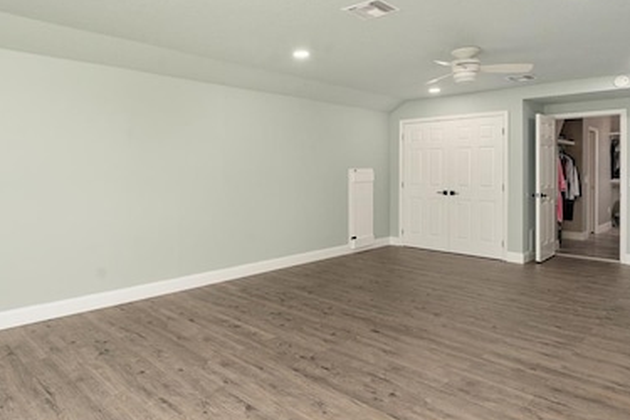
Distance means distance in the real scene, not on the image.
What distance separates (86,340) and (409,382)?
2.52 meters

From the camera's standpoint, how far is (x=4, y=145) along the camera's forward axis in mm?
3535

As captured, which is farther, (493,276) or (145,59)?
(493,276)

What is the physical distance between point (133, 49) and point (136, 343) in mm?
2702

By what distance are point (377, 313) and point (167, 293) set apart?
90.6 inches

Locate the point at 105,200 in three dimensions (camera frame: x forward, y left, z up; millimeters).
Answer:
(4273, 2184, 101)

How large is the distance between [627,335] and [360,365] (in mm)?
2378

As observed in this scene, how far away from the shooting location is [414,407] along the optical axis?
273 cm

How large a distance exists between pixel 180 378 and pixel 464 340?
227cm

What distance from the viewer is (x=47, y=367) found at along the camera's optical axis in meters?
2.99

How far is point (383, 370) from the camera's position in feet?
10.5

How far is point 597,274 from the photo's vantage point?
20.4ft

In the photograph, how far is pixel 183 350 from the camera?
133 inches

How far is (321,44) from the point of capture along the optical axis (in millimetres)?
4194

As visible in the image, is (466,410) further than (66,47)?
No

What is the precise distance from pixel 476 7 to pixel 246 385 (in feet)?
10.3

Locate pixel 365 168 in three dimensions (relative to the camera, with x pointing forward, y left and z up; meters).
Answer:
(7.62, -0.82, 0.74)

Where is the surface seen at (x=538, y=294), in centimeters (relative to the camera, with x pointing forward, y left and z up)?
(522, -242, -90)

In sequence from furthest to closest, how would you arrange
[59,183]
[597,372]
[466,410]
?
[59,183] > [597,372] > [466,410]

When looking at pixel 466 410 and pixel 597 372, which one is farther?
pixel 597 372

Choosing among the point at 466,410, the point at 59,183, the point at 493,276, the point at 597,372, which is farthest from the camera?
the point at 493,276

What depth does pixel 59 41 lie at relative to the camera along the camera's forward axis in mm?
3535

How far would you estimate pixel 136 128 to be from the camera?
4.48m
